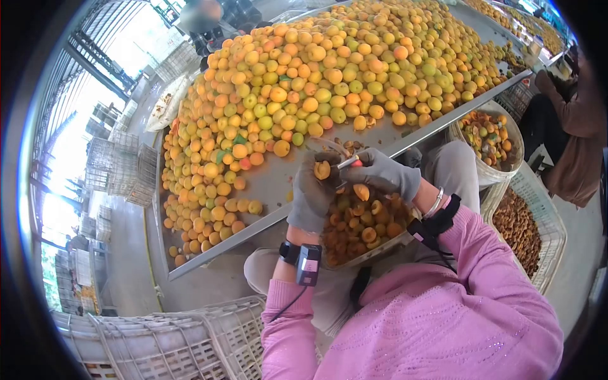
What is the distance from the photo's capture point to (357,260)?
54.9cm

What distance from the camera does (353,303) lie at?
372 mm

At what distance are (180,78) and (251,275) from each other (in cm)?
116.0

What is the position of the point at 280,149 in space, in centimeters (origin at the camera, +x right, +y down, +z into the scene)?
(-11.0, -11.7, 52.7)

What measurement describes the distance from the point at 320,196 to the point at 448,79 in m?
0.51

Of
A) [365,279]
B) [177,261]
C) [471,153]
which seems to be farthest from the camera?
[177,261]

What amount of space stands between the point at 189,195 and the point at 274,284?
1.435 ft

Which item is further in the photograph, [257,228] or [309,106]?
[309,106]

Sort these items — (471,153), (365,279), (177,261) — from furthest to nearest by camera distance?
1. (177,261)
2. (365,279)
3. (471,153)

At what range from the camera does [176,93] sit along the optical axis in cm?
70.6

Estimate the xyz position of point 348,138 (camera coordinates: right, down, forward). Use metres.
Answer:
(0.079, -0.145, 0.515)

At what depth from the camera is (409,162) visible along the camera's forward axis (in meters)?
0.81

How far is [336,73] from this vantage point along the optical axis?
0.45 m

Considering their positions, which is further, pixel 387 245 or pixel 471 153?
pixel 387 245

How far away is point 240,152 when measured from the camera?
1.736ft

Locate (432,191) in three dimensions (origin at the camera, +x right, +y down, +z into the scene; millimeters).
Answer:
(189, -1, 287)

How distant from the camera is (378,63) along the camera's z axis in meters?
0.44

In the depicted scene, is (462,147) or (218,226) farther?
(218,226)

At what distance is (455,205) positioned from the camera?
11.50 inches

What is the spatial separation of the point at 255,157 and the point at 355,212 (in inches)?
13.58

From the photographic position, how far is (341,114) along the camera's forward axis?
498 mm

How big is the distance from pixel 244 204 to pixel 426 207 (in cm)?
43.8

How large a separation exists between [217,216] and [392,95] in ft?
1.93
